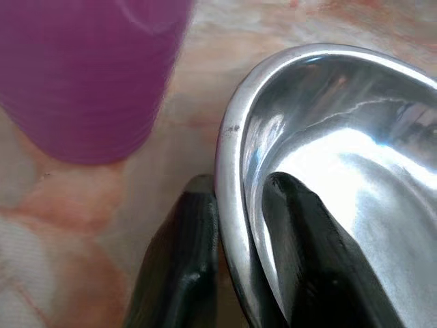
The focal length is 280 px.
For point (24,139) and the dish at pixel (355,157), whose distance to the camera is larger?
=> the dish at pixel (355,157)
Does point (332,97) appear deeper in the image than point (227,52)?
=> no
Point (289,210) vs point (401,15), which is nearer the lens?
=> point (289,210)
